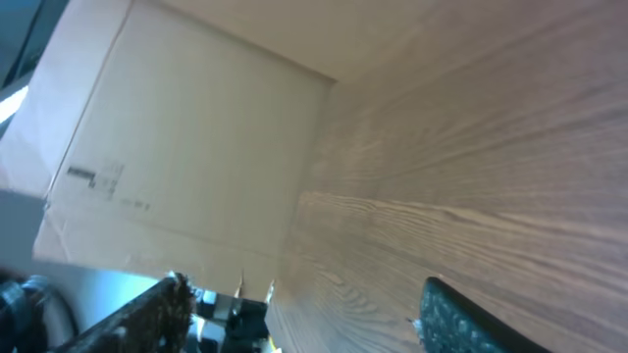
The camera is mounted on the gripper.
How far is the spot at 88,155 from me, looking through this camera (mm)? Roughly 881 millimetres
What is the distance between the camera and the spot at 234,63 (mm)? Roughly 1005 millimetres
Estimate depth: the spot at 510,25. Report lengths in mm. Roughly 391 millimetres
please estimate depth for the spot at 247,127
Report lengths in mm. Roughly 1017 millimetres
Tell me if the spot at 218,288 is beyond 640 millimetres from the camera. Yes
